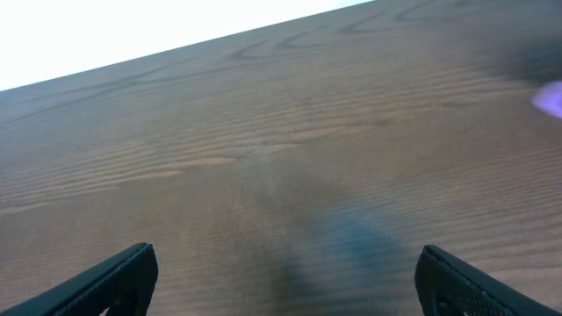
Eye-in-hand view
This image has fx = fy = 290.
the point at (536, 19) depth from viewpoint: 405 mm
the point at (140, 94) camera distance: 462 mm
Euclidean the point at (140, 94)–the point at (536, 19): 604 mm
